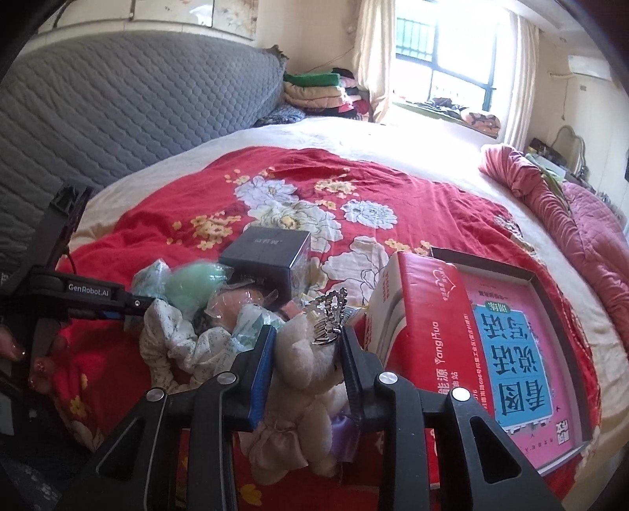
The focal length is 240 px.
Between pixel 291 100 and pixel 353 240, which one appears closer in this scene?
pixel 353 240

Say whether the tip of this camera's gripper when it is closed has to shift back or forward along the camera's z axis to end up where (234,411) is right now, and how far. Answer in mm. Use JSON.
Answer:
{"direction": "back", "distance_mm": 65}

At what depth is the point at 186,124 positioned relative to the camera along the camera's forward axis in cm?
73.6

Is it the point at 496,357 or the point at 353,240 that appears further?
the point at 353,240

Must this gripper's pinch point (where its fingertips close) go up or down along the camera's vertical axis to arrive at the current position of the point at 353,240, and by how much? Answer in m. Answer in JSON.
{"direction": "up", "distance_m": 0.078}

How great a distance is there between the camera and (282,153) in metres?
0.630

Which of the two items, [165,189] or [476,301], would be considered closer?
[476,301]

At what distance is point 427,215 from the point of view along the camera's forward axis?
444mm

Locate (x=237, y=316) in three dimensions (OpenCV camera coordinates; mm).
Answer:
(-58, 37, 185)

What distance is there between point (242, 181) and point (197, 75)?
0.718 metres

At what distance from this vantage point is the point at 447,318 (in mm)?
145

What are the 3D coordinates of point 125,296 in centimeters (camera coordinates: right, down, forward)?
(-14.2, 2.1, 14.7)

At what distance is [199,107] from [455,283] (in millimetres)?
1089

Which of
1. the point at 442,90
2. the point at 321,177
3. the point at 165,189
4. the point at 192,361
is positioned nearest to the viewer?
the point at 192,361

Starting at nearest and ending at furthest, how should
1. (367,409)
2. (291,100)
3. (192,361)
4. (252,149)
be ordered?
(367,409) < (192,361) < (252,149) < (291,100)

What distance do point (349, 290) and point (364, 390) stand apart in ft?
0.653

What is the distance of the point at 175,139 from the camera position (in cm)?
70.5

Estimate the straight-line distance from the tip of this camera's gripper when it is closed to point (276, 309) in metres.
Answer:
0.087

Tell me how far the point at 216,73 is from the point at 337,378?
1269 millimetres

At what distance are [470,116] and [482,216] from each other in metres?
2.699

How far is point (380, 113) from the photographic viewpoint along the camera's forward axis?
2061mm

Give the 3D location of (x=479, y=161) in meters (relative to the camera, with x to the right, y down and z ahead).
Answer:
(0.842, -0.536, 0.905)

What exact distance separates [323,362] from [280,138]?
3.107ft

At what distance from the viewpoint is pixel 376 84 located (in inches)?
75.46

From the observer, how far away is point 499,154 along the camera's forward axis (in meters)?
0.743

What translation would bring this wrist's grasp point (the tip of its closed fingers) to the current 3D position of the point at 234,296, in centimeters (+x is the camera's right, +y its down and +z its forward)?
(-6.3, -1.4, 6.5)

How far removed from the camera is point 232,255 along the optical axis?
8.79 inches
